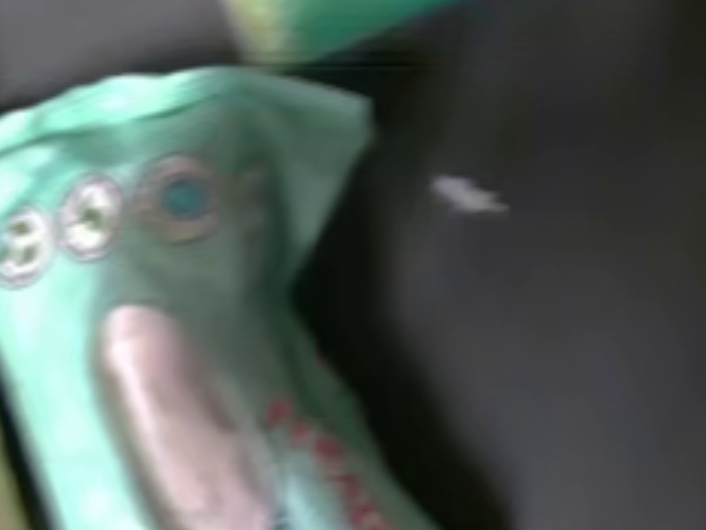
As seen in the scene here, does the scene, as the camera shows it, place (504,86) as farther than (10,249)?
Yes

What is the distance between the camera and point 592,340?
0.634 feet

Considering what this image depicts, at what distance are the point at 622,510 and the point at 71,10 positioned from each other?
14.1cm

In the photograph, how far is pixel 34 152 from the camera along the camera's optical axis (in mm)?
160

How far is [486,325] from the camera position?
0.626ft

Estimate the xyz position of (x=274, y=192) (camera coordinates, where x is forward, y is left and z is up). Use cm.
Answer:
(15.9, 1.3, 1.2)

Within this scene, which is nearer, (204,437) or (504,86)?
(204,437)

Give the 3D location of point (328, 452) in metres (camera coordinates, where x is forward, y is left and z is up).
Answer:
(0.161, 0.004, -0.030)

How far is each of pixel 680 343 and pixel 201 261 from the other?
0.315ft

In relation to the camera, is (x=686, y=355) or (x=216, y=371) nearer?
(x=216, y=371)

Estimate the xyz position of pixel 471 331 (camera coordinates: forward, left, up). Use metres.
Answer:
(0.191, -0.022, -0.012)

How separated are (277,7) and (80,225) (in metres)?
0.05

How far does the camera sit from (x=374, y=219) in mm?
187

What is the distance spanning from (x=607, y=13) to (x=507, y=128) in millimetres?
28

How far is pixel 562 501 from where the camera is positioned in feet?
0.64

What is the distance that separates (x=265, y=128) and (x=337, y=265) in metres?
0.04

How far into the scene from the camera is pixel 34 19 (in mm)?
176

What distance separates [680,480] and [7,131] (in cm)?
14.0

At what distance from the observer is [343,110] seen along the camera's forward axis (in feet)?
0.51

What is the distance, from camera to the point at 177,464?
0.15 m

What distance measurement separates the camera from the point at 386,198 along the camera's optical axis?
18.7 centimetres
